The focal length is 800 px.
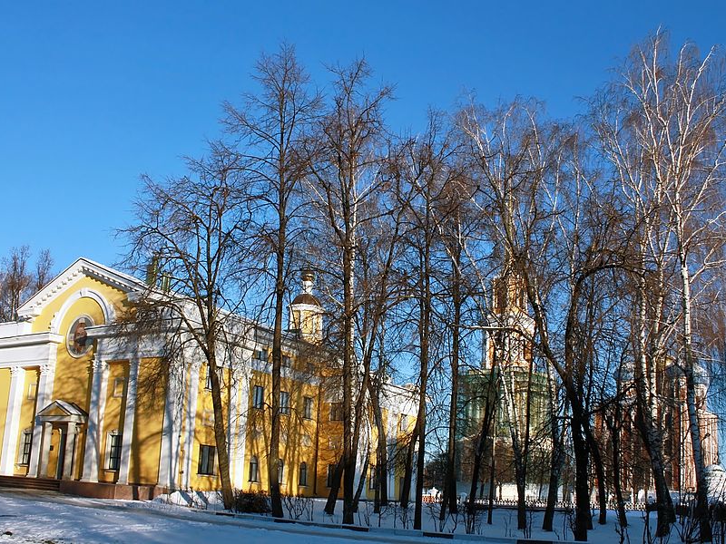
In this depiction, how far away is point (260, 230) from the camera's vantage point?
21.7m

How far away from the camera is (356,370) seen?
22240mm

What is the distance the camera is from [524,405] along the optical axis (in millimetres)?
26221

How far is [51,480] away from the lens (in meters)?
33.8

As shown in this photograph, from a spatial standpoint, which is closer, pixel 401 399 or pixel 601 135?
pixel 601 135

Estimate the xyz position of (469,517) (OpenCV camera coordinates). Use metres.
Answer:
(2.54, 5.84, 19.07)

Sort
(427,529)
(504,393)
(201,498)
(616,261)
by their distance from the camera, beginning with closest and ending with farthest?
(616,261) < (427,529) < (504,393) < (201,498)

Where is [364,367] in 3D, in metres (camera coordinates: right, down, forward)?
(0.04, 2.50, 21.00)

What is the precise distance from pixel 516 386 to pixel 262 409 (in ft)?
37.5

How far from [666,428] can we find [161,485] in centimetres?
1862

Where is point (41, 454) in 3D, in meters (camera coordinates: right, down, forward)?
(-14.01, 7.96, 35.18)

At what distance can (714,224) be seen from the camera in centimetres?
2066

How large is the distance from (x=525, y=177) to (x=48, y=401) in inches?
984

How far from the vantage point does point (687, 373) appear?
60.7ft

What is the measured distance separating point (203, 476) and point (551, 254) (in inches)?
716

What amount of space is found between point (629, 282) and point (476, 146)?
320 inches

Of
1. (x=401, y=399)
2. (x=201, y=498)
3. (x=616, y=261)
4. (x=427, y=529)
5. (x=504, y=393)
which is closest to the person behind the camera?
(x=616, y=261)

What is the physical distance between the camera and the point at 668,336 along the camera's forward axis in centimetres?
2137

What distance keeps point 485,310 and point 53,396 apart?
23.3 metres

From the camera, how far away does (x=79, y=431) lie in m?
34.2

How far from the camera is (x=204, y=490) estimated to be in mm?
31893

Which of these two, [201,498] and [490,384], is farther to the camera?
[201,498]

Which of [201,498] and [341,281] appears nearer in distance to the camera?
[341,281]
